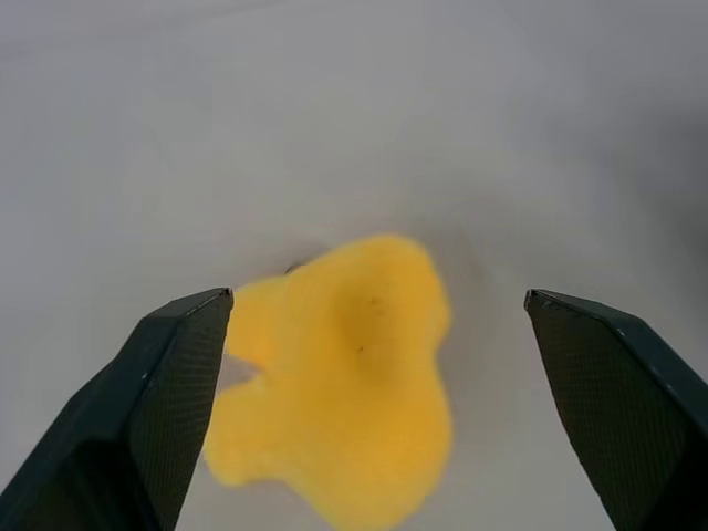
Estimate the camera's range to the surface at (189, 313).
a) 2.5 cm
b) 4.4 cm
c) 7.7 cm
c) 7.7 cm
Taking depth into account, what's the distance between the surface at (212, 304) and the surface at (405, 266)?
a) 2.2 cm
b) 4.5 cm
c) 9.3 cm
c) 9.3 cm
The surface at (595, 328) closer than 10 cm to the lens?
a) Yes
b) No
a) Yes
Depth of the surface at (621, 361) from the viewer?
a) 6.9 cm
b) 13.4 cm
a) 6.9 cm
